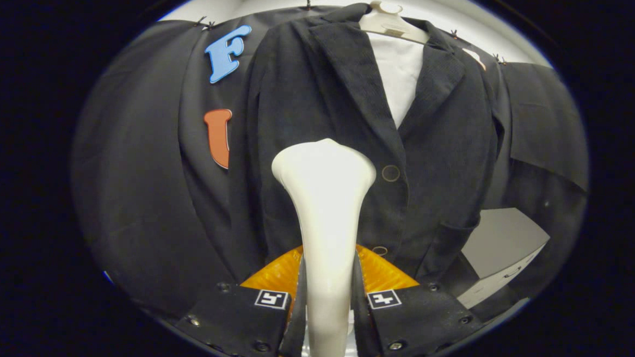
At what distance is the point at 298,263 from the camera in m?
0.11

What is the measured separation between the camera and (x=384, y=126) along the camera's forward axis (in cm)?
15.2

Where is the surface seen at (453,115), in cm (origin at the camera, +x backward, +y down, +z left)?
(-15.8, -9.4, -17.2)

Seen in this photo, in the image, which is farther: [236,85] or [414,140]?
[236,85]

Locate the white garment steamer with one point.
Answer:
(325, 196)

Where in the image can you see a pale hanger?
(390, 24)

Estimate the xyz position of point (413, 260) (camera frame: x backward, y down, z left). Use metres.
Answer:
(-0.209, 0.147, -0.144)

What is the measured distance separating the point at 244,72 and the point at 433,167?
77.6 cm

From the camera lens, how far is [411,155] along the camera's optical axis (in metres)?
0.19

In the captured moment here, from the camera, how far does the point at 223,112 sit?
62.0 centimetres

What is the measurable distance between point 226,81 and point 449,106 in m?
0.81

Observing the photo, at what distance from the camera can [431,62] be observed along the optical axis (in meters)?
0.14

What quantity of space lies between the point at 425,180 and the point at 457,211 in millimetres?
81

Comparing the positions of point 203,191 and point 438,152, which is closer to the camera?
point 438,152

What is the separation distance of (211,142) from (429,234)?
0.86 m

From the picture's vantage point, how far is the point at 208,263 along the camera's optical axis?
751 millimetres

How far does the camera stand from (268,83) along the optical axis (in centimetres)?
18.2

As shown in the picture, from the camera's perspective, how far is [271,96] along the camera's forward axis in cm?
18.5
